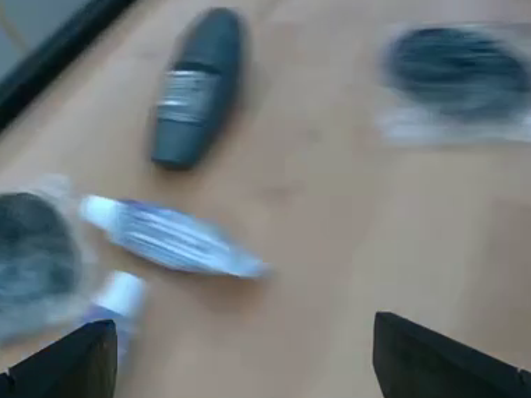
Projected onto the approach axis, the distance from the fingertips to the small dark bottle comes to eighteen centimetres.
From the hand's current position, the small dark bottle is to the left.
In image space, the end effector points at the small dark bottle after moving up.
